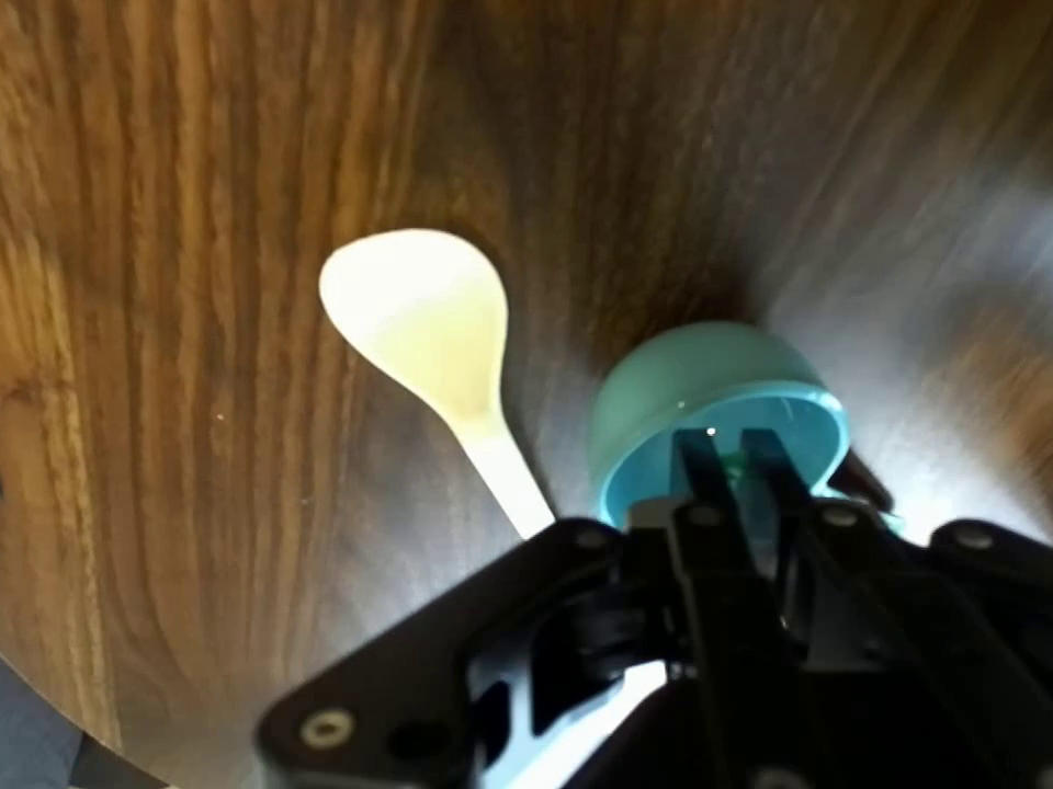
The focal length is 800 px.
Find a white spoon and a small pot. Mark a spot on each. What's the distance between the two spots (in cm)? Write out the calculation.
White spoon: pixel (429, 317), depth ≈ 17.7 cm
Small pot: pixel (686, 366), depth ≈ 16.7 cm
Gap in the image plane ≈ 5.6 cm
Depth gap = 17.7 - 16.7 = 1.0 cm
Total distance = sqrt(gap in the image plane^2 + depth gap^2) = sqrt(5.6^2 + 1.0^2) = 5.7 cm
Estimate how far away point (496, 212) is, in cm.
17.0
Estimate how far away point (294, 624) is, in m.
0.270
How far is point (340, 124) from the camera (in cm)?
15.3
